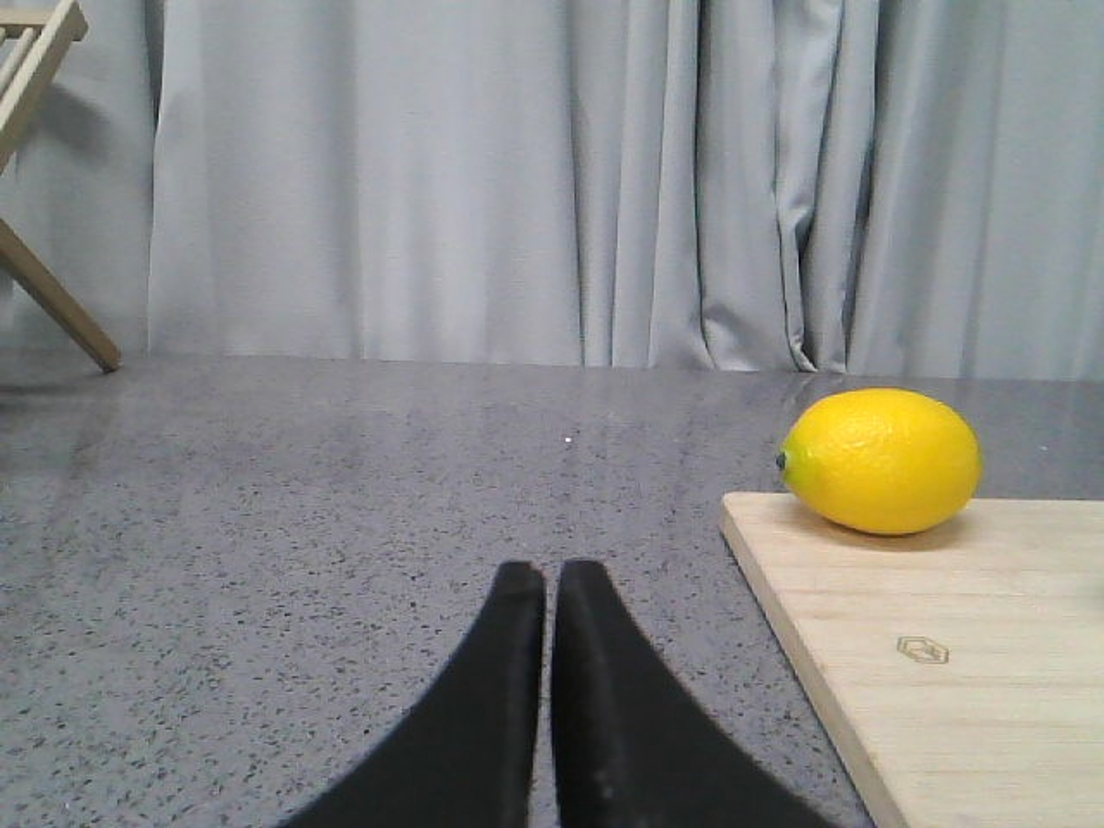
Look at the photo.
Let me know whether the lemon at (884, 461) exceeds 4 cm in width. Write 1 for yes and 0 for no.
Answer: 1
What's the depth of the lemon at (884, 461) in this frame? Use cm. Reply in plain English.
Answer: Its depth is about 35.7 cm.
